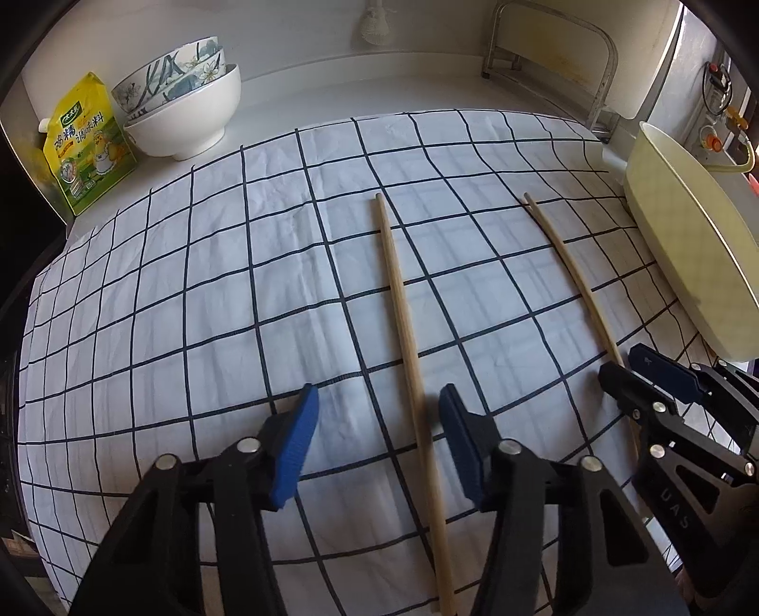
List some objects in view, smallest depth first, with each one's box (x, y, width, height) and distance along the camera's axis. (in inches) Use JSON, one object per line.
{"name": "wooden chopstick", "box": [375, 193, 81, 423], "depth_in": 3.9}
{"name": "wooden chopstick", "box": [524, 193, 117, 262], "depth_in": 5.4}
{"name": "white bowl", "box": [123, 64, 118, 96], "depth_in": 7.0}

